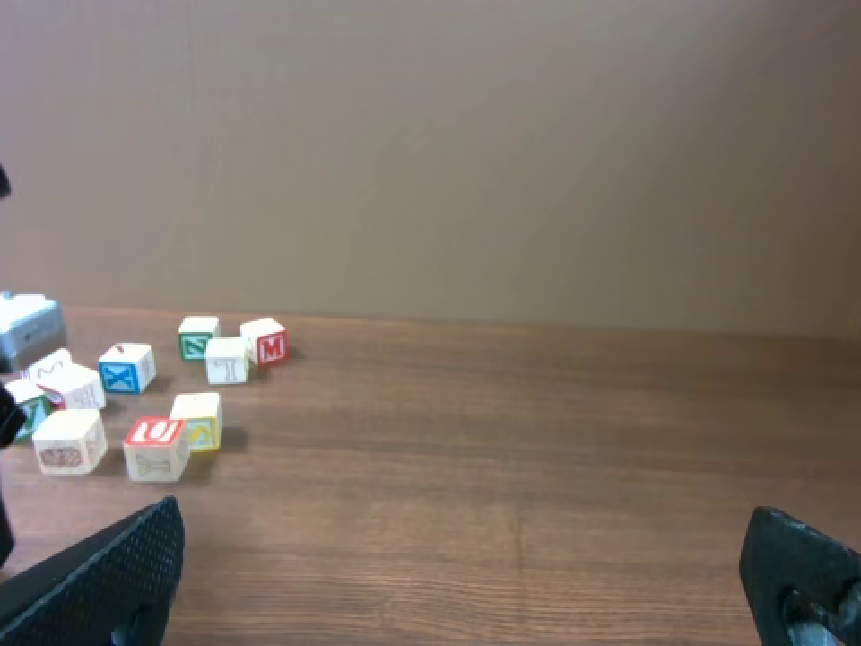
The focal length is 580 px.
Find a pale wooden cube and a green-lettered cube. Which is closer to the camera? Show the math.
Pale wooden cube: at (200, 404), depth ≈ 41.2 cm
Green-lettered cube: at (200, 329), depth ≈ 52.2 cm
Comparison: 41.2 < 52.2
Answer: pale wooden cube
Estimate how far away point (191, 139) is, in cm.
55.7
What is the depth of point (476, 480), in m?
0.405
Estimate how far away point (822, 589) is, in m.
0.075
